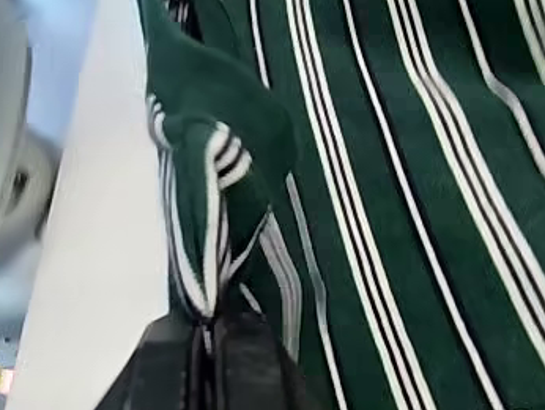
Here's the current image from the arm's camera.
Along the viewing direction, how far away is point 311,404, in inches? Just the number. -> 2.5
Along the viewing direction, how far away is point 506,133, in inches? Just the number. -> 6.7
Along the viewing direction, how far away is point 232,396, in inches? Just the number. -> 2.4
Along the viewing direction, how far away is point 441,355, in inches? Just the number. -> 5.4
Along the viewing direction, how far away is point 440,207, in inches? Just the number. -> 6.3
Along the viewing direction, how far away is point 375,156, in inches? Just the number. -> 6.8
